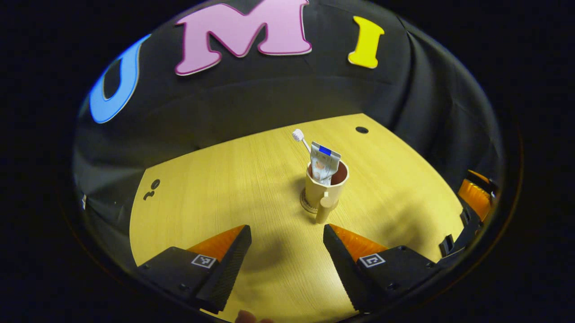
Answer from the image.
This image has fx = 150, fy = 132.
In camera coordinates, the surface at (x=227, y=90) has a depth of 12.2 inches.
From where the picture was taken, the surface at (x=187, y=117) is about 12.8 inches away.
The picture puts the surface at (x=360, y=188) at a depth of 13.4 inches.
The depth of the surface at (x=359, y=96) is 18.3 inches.
